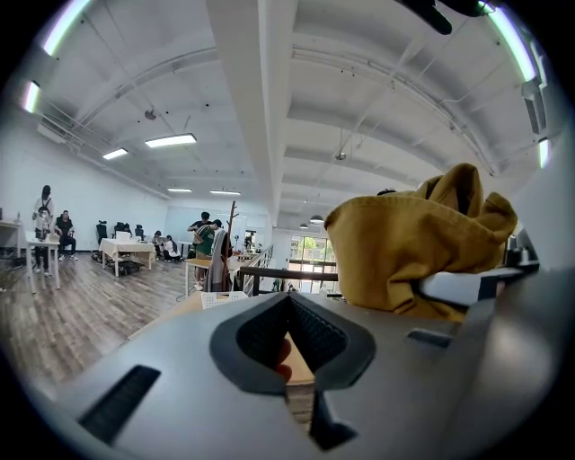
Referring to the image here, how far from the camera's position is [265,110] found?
0.74 meters

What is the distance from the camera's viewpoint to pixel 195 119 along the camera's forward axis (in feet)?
6.64

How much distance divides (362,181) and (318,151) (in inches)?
85.87

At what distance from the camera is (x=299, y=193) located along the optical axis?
538.4 centimetres

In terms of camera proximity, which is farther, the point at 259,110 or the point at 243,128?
the point at 243,128

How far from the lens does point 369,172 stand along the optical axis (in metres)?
3.36

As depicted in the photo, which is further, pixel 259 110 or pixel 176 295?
pixel 176 295

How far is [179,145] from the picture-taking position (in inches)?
111.71

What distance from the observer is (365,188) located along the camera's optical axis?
4700 mm

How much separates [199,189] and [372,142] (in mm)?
6012

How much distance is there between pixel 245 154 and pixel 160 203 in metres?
4.40

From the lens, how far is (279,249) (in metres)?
5.49

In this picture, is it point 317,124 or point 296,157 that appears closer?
point 317,124

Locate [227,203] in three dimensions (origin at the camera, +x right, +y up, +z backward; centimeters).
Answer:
(-224.3, 88.7, -499.9)

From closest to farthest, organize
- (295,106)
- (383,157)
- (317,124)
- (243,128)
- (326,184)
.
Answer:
1. (243,128)
2. (295,106)
3. (317,124)
4. (383,157)
5. (326,184)

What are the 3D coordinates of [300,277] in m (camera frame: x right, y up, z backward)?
(0.154, -0.516, -1.310)

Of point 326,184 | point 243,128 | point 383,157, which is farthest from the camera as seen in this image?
point 326,184

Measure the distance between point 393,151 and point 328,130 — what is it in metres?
1.69

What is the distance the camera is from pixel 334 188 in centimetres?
468.5

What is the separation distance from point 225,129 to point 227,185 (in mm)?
2767

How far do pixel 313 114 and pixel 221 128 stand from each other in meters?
1.96

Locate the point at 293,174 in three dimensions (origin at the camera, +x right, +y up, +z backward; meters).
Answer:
(0.278, 1.784, -4.495)

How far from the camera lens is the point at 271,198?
270.1 centimetres
